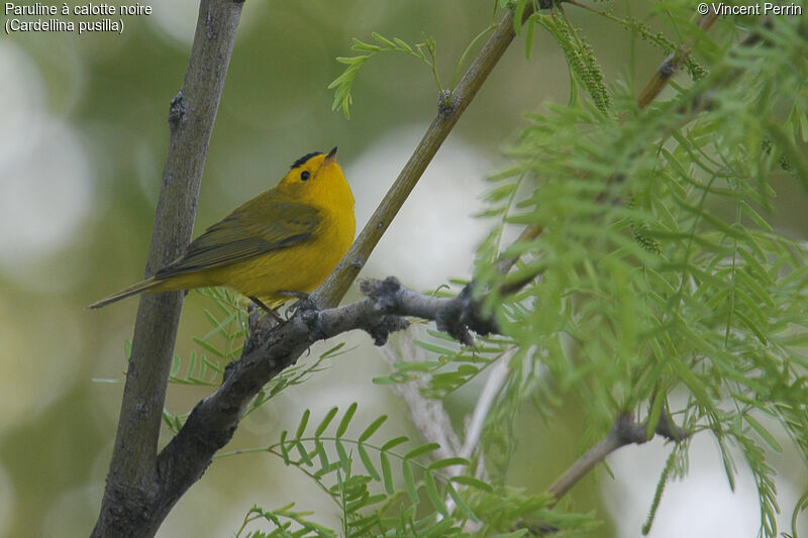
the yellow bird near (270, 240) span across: 38 mm
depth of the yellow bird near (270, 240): 417 mm
